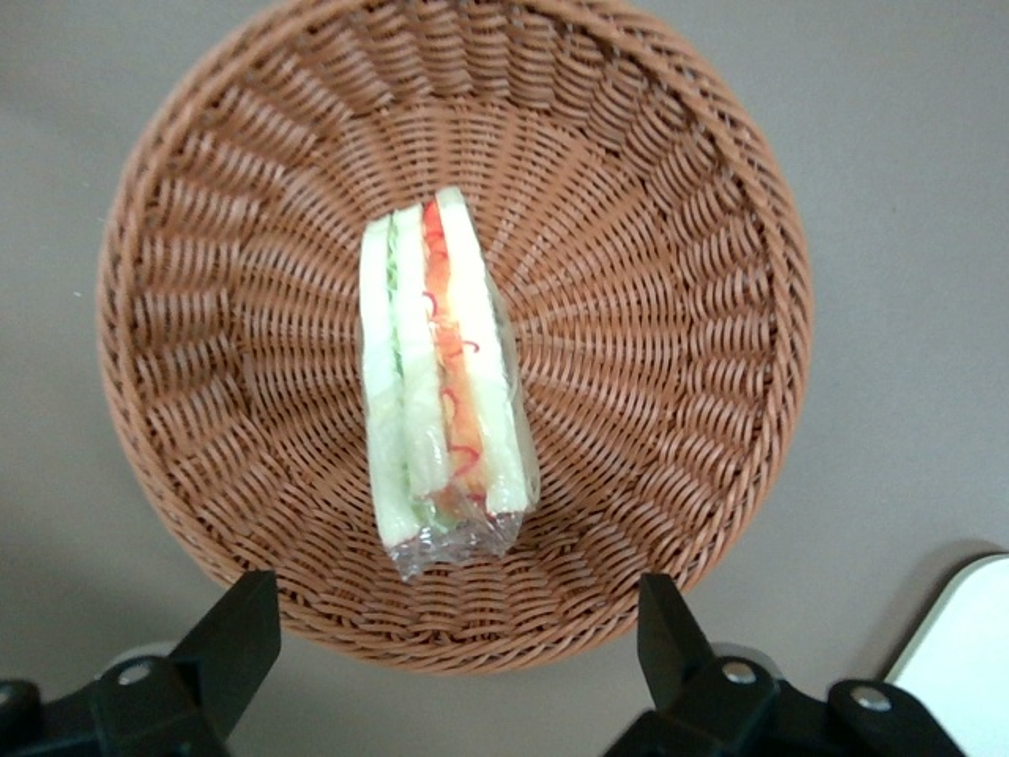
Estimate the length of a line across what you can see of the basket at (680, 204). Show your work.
Actual span ≈ 29.0 cm
Edges: (100, 336), (811, 336)
Span in pixels = 811 - 100 = 711 px
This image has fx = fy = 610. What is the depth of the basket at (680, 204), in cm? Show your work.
Depth = focal length * actual span / span in pixels = 610 * 29.0 / 711 = 24.9 cm
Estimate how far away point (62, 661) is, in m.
0.327
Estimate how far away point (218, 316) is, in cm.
28.5
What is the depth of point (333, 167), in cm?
27.8
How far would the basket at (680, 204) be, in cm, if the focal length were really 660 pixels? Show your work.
Depth = focal length * actual span / span in pixels = 660 * 29.0 / 711 = 26.9 cm
